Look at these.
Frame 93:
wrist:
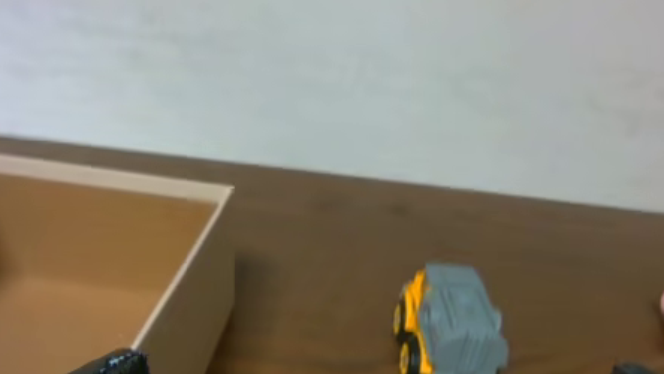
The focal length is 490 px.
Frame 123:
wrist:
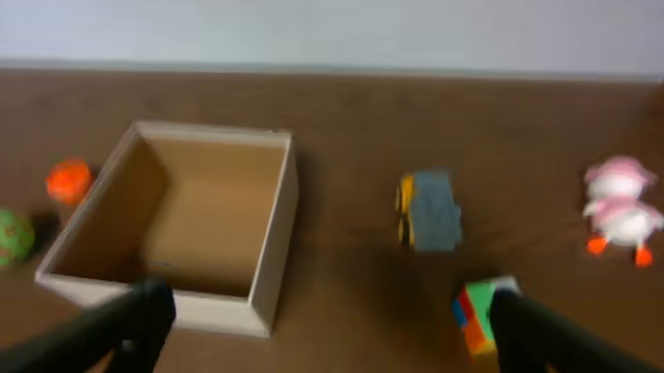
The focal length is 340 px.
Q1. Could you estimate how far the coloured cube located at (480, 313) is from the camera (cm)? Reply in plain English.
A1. Around 30.4 cm.

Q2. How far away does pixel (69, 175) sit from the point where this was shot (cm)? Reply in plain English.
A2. 43.1 cm, roughly.

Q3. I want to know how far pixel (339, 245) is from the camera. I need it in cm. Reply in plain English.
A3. 39.6 cm.

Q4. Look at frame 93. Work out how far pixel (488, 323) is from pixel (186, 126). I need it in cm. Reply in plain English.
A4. Somewhere around 44.0 cm.

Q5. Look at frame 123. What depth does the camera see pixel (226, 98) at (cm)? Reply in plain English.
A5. 55.3 cm, roughly.

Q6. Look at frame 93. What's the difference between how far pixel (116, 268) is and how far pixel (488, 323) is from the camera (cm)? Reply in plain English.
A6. Estimated 8.3 cm.

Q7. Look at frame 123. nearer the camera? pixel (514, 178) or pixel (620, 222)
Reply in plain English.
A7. pixel (620, 222)

